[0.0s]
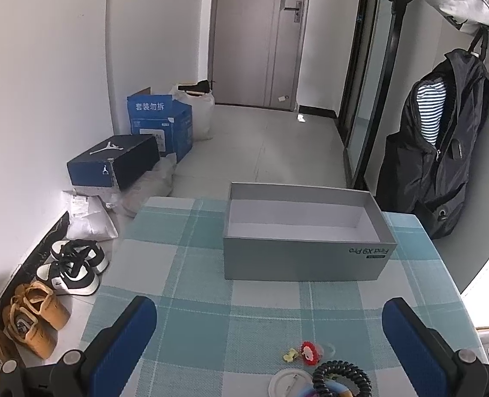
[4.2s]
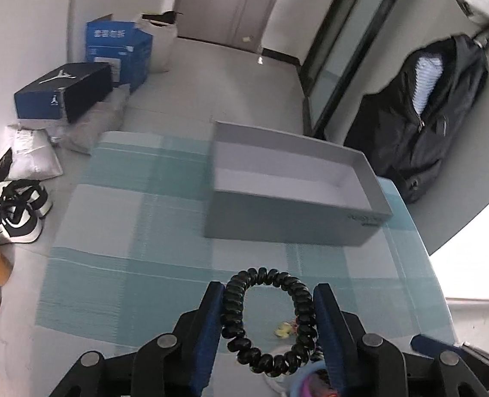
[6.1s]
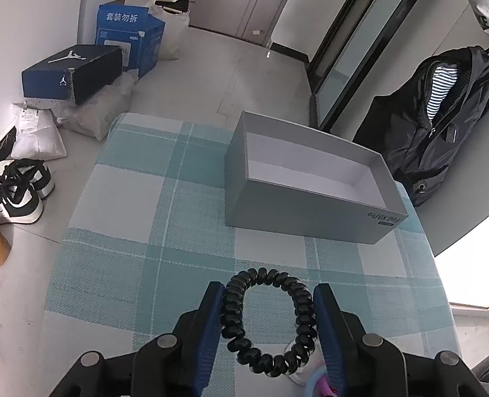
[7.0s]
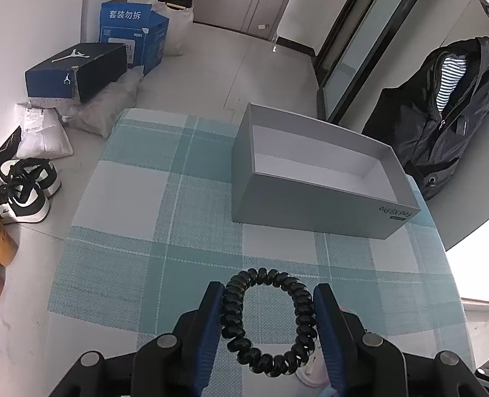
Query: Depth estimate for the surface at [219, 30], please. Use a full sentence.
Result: The surface at [219, 30] appears at a camera distance of 76.0 inches.
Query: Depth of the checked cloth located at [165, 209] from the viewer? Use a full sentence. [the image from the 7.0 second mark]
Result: The distance between the lens and the checked cloth located at [165, 209] is 8.6 inches.
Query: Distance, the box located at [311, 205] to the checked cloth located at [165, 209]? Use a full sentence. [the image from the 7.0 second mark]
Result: Measured in 3D, the distance from the box located at [311, 205] to the checked cloth located at [165, 209] is 4.8 inches.
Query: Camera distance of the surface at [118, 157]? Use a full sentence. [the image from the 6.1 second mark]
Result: The surface at [118, 157] has a depth from the camera of 9.8 inches.
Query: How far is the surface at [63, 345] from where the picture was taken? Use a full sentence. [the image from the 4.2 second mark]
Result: Along the camera's viewing axis, the surface at [63, 345] is 5.5 inches out.
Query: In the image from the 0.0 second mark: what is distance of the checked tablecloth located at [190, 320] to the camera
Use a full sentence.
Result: Along the camera's viewing axis, the checked tablecloth located at [190, 320] is 9.1 inches out.
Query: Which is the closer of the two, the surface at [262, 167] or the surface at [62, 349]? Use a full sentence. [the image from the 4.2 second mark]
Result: Weighing the surface at [262, 167] against the surface at [62, 349] for camera distance, the nearer is the surface at [62, 349].
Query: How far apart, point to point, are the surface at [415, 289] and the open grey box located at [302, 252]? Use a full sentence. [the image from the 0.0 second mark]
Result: The estimated distance from the open grey box located at [302, 252] to the surface at [415, 289] is 6.4 inches.
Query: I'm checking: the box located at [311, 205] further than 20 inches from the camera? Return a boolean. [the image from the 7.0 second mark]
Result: False
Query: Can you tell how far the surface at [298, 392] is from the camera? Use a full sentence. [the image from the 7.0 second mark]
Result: The surface at [298, 392] appears at a camera distance of 6.0 inches.
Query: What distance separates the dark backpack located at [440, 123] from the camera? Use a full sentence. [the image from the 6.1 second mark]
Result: From where the picture was taken, the dark backpack located at [440, 123] is about 15.9 inches away.
